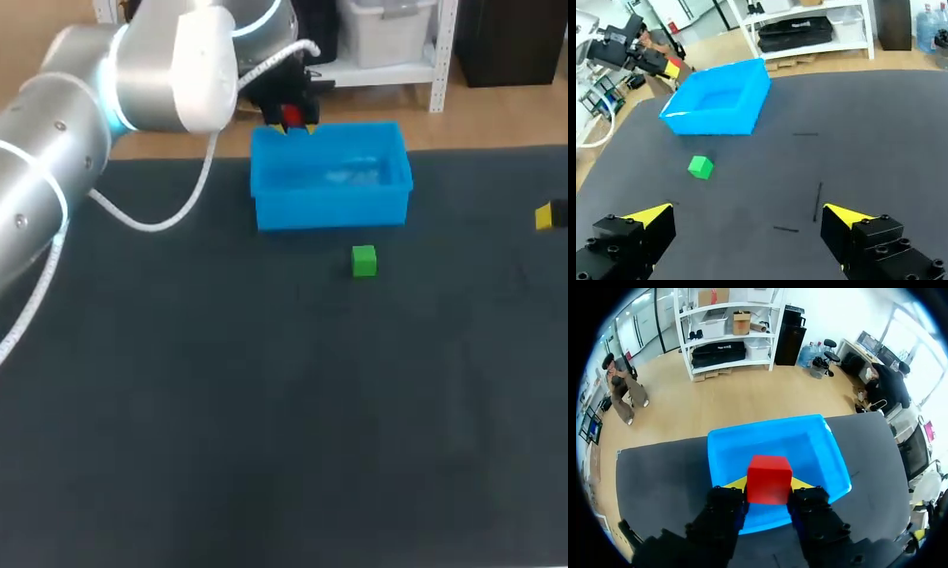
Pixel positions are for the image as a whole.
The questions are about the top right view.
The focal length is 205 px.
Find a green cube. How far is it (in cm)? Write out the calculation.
Pixel: (701, 165)
Edge pixels: (691, 162), (712, 172)
Span in the image = sqrt((712 - 691)**2 + (172 - 162)**2) = 23 px
Actual span ~ 4.3 cm
Distance from the camera = focal length * actual span / span in the image = 205 * 4.3 / 23 = 38.3 cm
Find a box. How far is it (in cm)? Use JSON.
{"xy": [721, 99], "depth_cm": 51.6}
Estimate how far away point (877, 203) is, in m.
0.221
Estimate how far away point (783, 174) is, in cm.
31.0
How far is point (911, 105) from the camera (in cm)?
28.5
